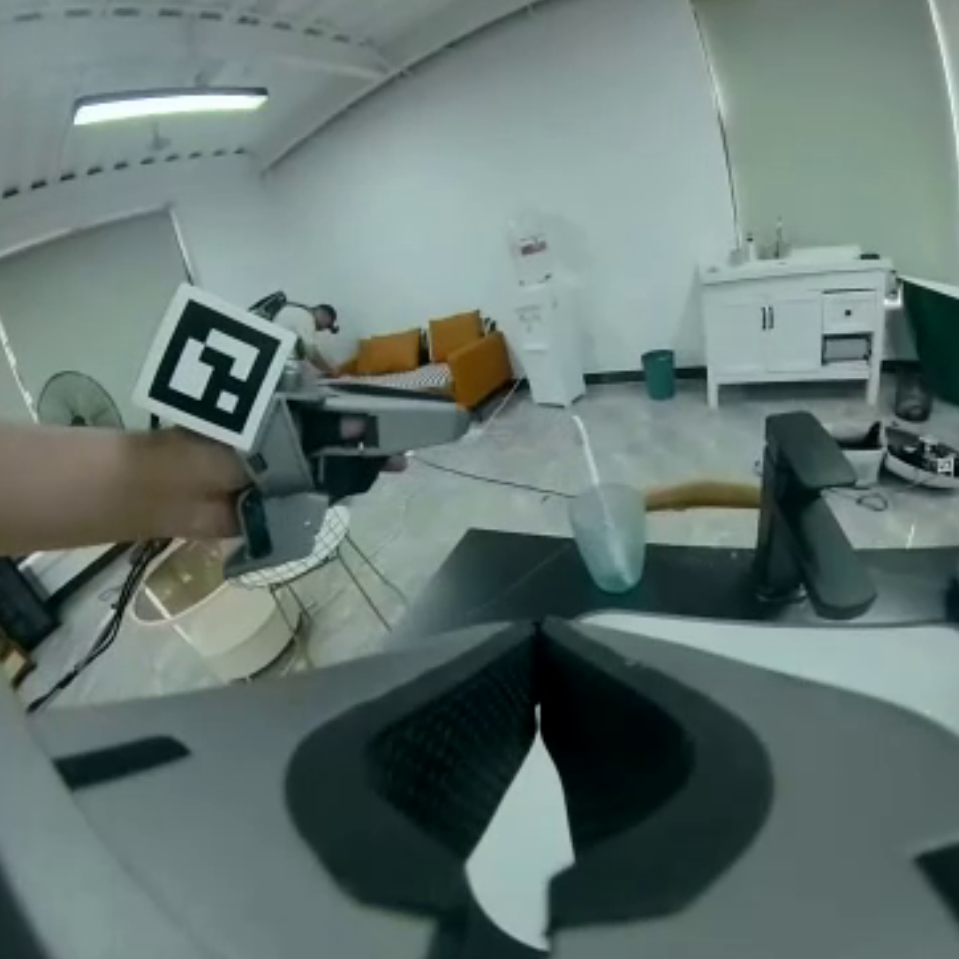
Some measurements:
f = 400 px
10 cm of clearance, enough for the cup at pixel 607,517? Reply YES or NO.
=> YES
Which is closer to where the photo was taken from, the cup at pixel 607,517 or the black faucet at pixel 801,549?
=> black faucet
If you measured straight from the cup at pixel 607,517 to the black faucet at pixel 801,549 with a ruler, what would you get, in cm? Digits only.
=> 17.9
